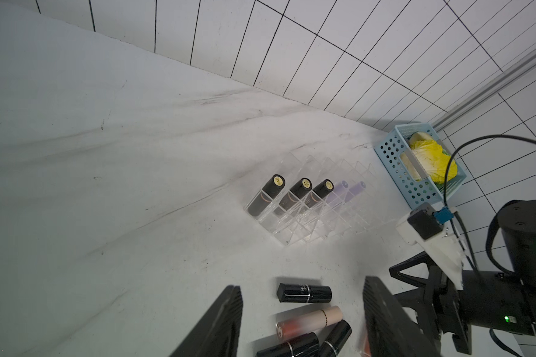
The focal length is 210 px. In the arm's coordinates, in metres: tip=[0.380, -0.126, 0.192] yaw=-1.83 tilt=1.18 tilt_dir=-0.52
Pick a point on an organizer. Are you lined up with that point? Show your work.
Organizer: pixel (292, 235)
Going straight down, the gripper lands at: (205, 316)
Error right in the image ≈ 0.104 m
Error up in the image ≈ 0.102 m
Image right, in the arm's axes = (cos(yaw), sin(yaw)) = (cos(-1.83), sin(-1.83)) = (-0.256, -0.967)
Image up, in the arm's axes = (-sin(yaw), cos(yaw)) = (0.967, -0.256)
Move = error right × image right + error up × image up = 0.104 × (-0.256, -0.967) + 0.102 × (0.967, -0.256) = (0.072, -0.127) m
Target = tip + move = (0.380, -0.126) + (0.072, -0.127) = (0.452, -0.253) m
Length of the move = √(0.072² + (-0.127)²) = 0.146 m
Lined up (within 0.02 m)? 0.146 ≥ 0.02, so no
